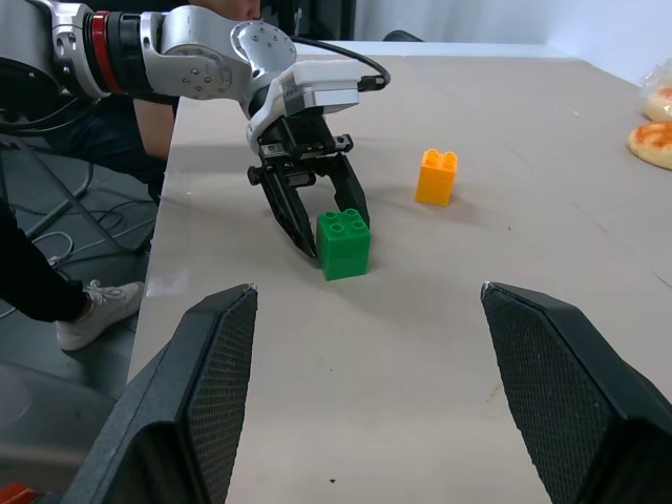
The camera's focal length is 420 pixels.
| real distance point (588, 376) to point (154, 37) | 335 mm |
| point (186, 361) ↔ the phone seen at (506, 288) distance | no phone in this image |
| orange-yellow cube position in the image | (437, 177) |
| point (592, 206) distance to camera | 398 mm |
